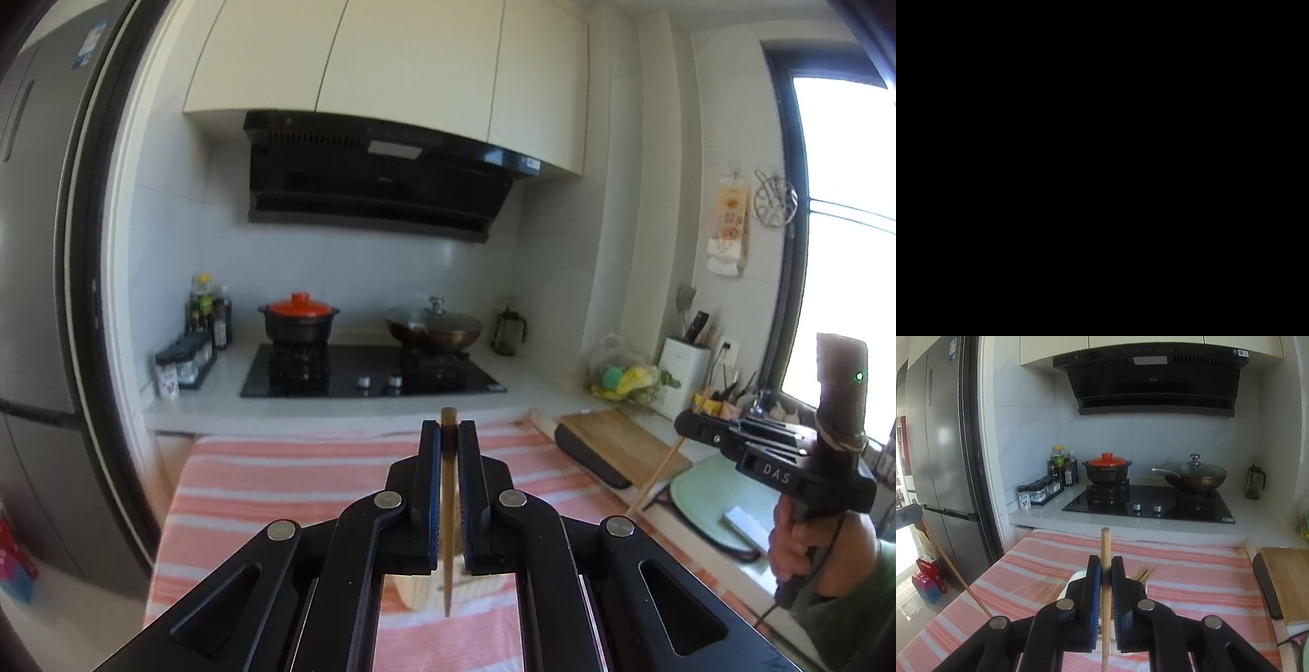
1. Where along the depth axis is the orange-lidded pot near (x=1107, y=468), counting from the camera?
[A] 2154 mm
[B] 995 mm
B
2. i need the depth for the spot at pixel (x=1068, y=494)
[A] 1934 mm
[B] 1170 mm
B
3. So is the wok near (x=1195, y=475) further from the camera than 400 mm, would you say?
[A] No
[B] Yes
B
4. distance camera the hob near (x=1150, y=507)
[A] 1711 mm
[B] 953 mm
B
